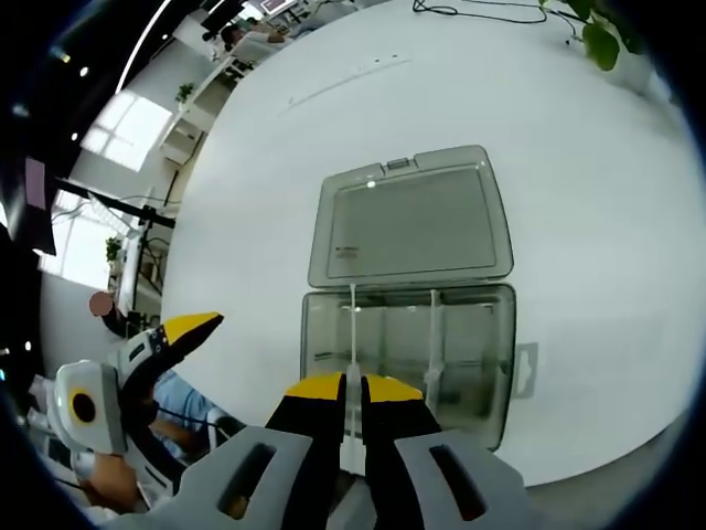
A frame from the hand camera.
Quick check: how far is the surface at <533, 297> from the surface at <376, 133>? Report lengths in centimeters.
The distance is about 24.6 cm.
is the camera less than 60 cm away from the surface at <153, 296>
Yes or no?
no
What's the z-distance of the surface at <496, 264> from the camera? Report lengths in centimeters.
Roughly 13.7 cm from the viewpoint.
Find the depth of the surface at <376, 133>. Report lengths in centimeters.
Maybe 25.1 cm.
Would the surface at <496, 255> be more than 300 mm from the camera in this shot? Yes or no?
no
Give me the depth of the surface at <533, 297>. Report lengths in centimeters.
Depth: 14.4 cm.
